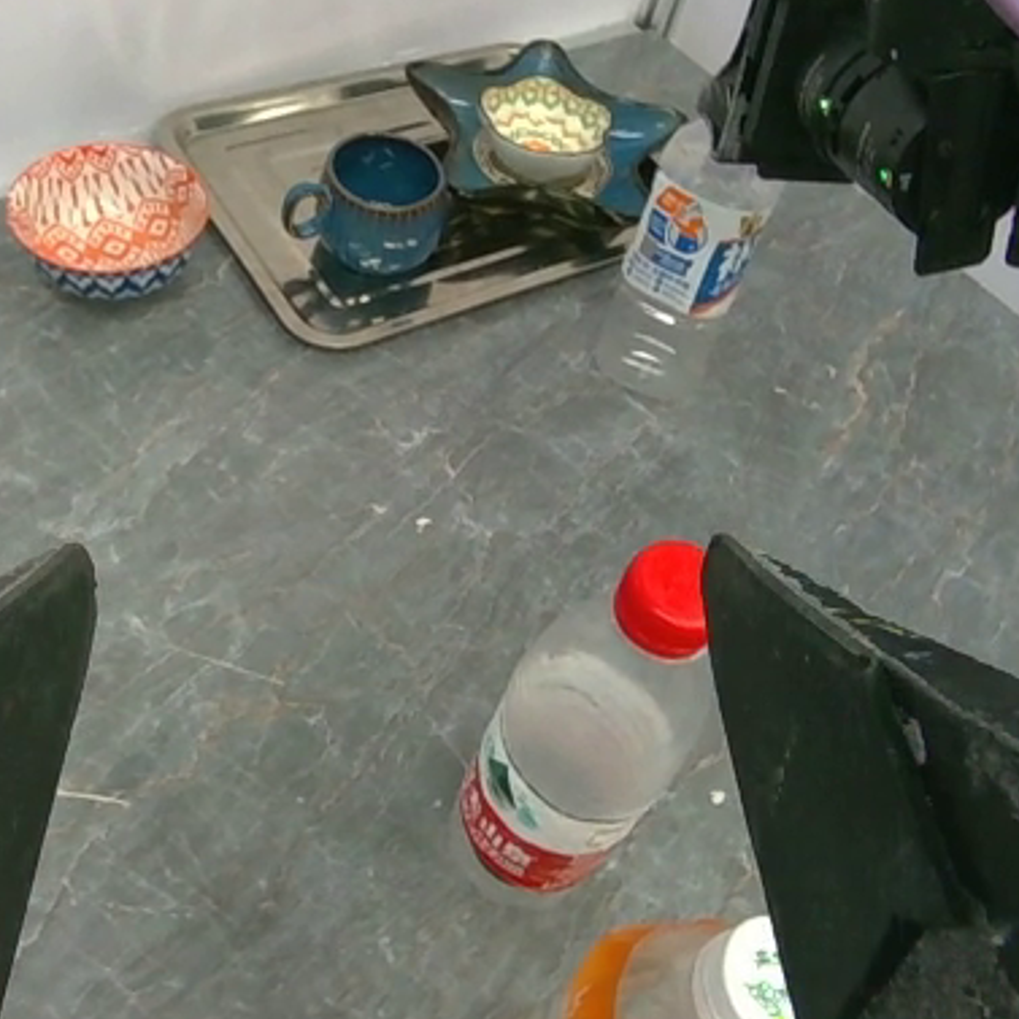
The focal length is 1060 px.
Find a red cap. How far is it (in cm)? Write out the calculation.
Location: (660, 614)
Edges: (660, 541), (660, 655)
Apparent size = 655 - 541 = 114 px
True size ~ 3.2 cm
Depth = focal length * true size / apparent size = 1060 * 3.2 / 114 = 29.8 cm
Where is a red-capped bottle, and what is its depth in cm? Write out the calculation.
Location: (606, 704)
Edges: (526, 656), (671, 781)
Apparent size = sqrt((671 - 526)**2 + (781 - 656)**2) = 191 px
True size ~ 6.2 cm
Depth = focal length * true size / apparent size = 1060 * 6.2 / 191 = 34.4 cm
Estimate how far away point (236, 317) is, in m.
0.659
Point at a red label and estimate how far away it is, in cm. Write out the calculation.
Location: (506, 852)
Edges: (460, 801), (579, 880)
Apparent size = sqrt((579 - 460)**2 + (880 - 801)**2) = 143 px
True size ~ 5.5 cm
Depth = focal length * true size / apparent size = 1060 * 5.5 / 143 = 40.8 cm
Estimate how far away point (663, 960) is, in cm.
26.7
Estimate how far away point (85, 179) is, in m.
0.661
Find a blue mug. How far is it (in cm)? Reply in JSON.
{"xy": [379, 214], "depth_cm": 64.8}
